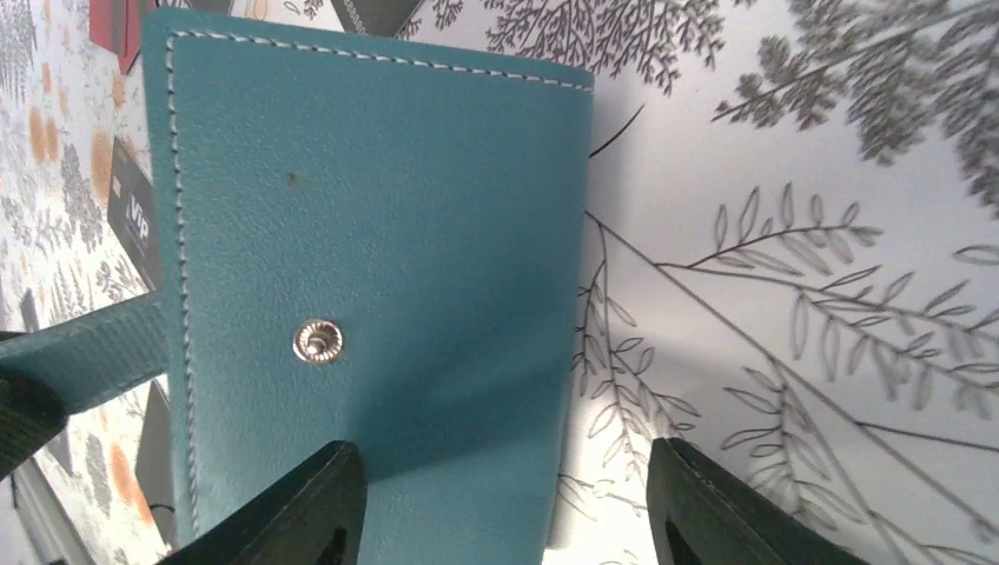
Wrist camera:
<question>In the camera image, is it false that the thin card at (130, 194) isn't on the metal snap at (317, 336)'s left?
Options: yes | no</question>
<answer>yes</answer>
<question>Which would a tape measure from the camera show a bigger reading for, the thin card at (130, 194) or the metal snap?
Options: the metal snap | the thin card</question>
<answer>the thin card</answer>
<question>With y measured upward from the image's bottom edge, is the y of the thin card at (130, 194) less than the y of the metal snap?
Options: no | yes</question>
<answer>no</answer>
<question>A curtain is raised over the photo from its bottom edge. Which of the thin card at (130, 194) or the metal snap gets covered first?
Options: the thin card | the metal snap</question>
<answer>the metal snap</answer>
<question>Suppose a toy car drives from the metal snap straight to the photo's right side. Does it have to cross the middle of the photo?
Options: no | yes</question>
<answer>yes</answer>
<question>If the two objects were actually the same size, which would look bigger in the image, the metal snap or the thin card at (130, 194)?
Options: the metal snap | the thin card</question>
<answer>the metal snap</answer>
